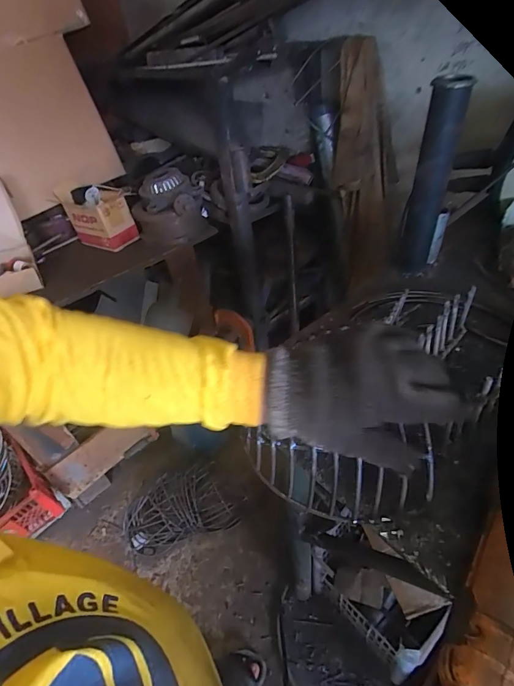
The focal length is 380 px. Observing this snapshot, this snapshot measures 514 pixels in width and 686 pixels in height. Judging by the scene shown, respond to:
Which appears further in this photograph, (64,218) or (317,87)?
(64,218)

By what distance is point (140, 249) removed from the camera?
1.271 m

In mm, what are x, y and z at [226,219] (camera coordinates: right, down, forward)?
(-101, -412, 1262)

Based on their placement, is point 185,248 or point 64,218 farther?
point 64,218

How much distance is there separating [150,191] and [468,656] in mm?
1212

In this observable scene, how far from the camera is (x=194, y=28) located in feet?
3.474

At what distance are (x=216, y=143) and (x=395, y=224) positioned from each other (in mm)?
687

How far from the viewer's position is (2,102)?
4.114 ft

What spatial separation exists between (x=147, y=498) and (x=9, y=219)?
3.193ft

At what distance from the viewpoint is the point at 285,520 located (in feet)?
3.962

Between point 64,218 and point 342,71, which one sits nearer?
point 342,71

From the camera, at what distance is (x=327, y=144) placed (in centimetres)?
114.5

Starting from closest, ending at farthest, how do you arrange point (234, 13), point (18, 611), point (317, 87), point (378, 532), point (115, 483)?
point (18, 611), point (378, 532), point (234, 13), point (317, 87), point (115, 483)

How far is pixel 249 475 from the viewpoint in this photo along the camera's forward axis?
127.6 cm

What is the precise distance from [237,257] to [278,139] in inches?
21.31

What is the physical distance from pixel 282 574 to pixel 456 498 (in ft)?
3.026

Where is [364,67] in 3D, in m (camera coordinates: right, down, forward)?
(0.261, -0.667, 0.916)

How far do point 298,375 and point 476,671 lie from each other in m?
0.229

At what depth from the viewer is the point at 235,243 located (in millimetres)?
1350

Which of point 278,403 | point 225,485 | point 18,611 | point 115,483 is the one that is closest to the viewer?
point 18,611

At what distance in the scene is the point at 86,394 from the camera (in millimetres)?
309

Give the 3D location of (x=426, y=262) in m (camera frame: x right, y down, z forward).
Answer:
(0.311, -0.148, 0.693)

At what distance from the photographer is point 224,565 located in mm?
1187
